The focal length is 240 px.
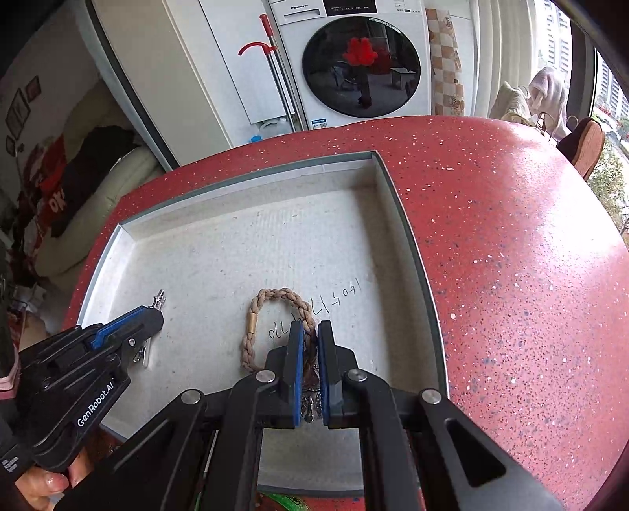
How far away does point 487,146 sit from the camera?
0.655 ft

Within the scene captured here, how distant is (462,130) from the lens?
0.732ft

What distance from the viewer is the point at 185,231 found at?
222 millimetres

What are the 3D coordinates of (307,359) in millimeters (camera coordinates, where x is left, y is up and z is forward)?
(0, -45, 115)

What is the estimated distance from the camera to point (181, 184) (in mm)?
296

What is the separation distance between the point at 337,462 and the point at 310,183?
7.82 inches

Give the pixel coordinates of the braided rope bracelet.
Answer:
(252,318)

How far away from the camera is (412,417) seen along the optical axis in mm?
59

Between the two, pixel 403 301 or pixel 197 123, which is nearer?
pixel 403 301

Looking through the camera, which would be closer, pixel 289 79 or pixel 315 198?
pixel 315 198

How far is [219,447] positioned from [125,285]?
0.795 ft

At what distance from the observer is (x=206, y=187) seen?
19.5 cm

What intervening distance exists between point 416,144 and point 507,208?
122 millimetres

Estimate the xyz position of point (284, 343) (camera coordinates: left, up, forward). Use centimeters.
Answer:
(1.4, -4.4, 13.7)

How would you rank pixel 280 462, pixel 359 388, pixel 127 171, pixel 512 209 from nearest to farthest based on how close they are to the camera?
pixel 359 388, pixel 280 462, pixel 512 209, pixel 127 171

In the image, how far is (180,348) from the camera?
0.498 ft

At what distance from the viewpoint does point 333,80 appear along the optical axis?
0.782m

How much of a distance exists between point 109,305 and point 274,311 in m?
0.201
